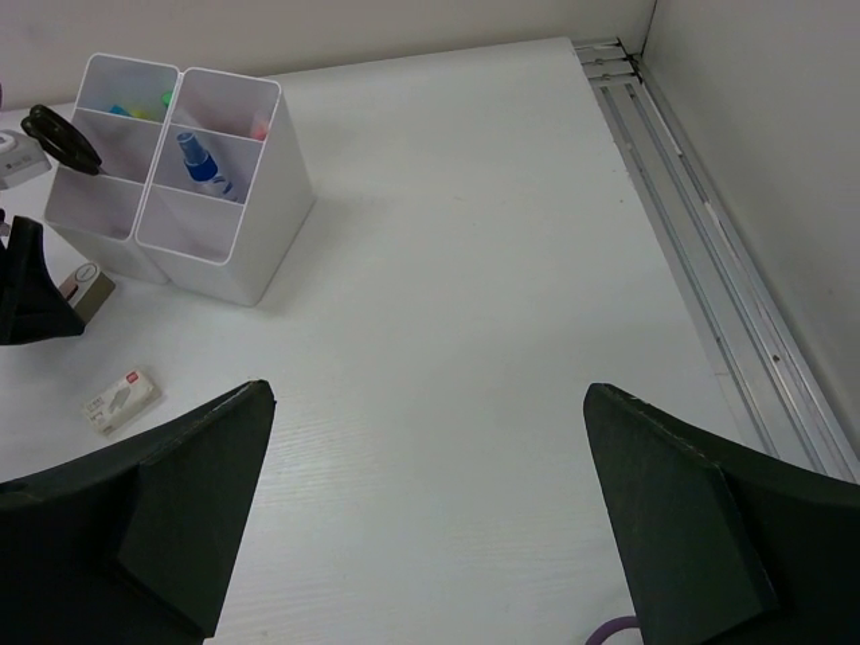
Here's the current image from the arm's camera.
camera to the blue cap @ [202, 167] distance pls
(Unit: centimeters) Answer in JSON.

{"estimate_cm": 43.0}

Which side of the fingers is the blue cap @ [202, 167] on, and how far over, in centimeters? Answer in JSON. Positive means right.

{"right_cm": -18.4}

